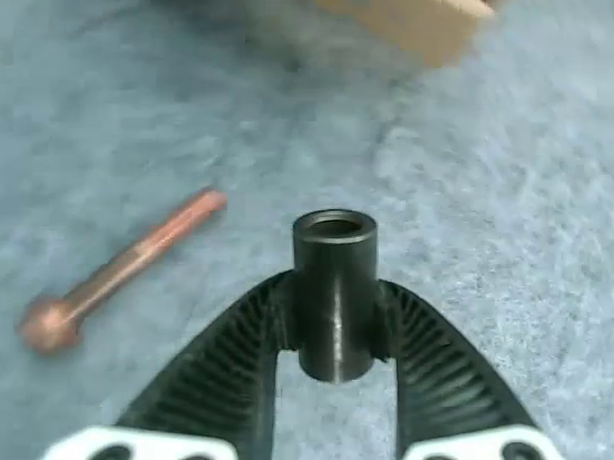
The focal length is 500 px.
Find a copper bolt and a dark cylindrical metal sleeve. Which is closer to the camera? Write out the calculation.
Copper bolt: pixel (51, 321), depth ≈ 16.2 cm
Dark cylindrical metal sleeve: pixel (335, 287), depth ≈ 10.7 cm
Comparison: 10.7 < 16.2
Closer to the camera: dark cylindrical metal sleeve
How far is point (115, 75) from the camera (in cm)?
17.9
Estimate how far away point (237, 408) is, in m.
0.084
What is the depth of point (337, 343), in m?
0.111
